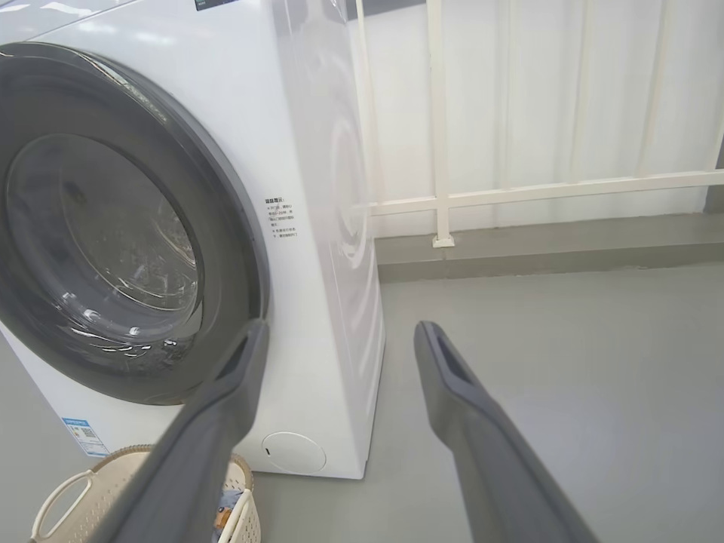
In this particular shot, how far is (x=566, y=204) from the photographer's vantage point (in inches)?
53.80

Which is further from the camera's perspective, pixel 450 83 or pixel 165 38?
pixel 450 83

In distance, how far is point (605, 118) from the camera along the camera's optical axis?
117.2 centimetres

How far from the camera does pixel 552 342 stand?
90.8 centimetres

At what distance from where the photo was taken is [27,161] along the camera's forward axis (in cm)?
44.4

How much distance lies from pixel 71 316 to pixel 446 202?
1106mm

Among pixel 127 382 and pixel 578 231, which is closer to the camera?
pixel 127 382

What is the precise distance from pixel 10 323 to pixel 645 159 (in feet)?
5.135

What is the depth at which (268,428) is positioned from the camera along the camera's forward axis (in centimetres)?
56.8

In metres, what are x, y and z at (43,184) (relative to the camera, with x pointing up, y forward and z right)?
(0.122, 0.476, -0.438)

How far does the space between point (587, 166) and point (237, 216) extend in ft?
4.007

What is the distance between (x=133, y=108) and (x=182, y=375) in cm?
34.5

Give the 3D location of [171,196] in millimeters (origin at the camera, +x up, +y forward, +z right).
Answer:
(86, 411, -217)

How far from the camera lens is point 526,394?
768mm

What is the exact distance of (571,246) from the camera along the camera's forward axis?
120.0cm

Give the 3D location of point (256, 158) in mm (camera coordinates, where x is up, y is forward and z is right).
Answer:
(118, 392, -113)

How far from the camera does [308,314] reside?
46.5cm

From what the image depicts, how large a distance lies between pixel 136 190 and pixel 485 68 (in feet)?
3.659

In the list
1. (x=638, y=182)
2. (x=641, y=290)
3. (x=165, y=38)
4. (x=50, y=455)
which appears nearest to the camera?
(x=165, y=38)

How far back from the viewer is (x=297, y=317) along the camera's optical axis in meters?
0.469

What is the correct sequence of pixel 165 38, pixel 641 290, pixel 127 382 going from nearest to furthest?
1. pixel 165 38
2. pixel 127 382
3. pixel 641 290

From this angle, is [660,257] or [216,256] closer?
[216,256]

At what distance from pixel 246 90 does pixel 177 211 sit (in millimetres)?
156
